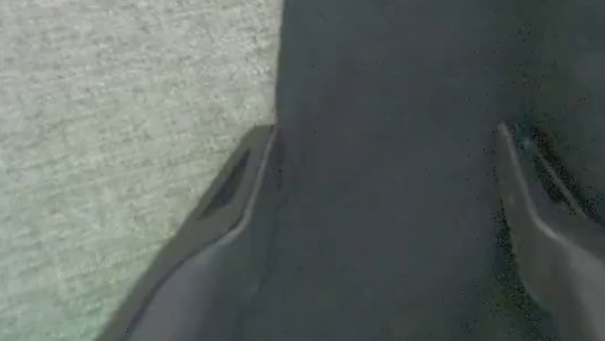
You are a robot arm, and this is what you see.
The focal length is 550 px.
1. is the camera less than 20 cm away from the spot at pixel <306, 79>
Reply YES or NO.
YES
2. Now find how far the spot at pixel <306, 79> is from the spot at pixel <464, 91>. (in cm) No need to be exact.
Approx. 3 cm
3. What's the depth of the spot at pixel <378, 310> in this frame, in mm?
Approx. 100 mm
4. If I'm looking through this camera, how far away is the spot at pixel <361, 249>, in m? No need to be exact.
Approx. 0.10 m
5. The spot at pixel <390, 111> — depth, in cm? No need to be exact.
Approx. 10 cm
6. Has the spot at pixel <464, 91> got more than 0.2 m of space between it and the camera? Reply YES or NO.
NO
